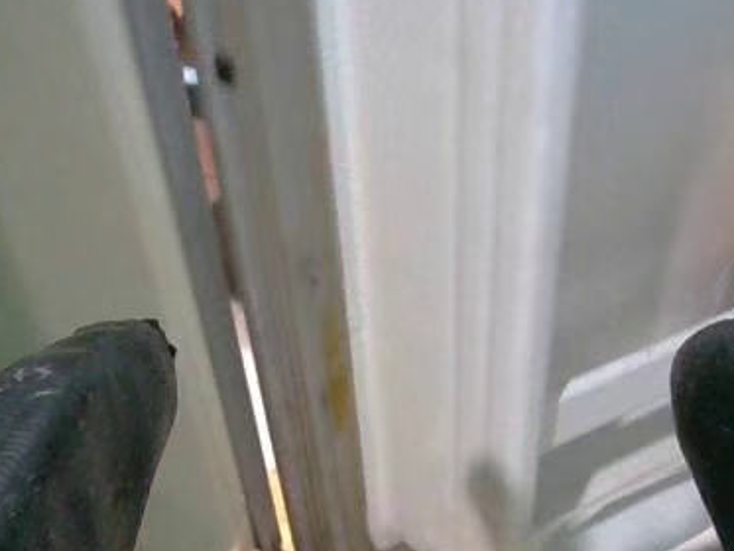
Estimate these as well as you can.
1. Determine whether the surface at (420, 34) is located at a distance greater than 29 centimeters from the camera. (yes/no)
No.
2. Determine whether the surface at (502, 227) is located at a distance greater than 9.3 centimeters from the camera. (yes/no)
Yes.
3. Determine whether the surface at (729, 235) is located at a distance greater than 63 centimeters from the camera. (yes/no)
No.
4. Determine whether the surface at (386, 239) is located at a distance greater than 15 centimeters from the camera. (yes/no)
Yes.
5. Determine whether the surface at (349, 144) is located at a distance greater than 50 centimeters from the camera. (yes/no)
No.
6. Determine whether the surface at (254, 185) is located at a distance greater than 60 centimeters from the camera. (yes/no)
No.
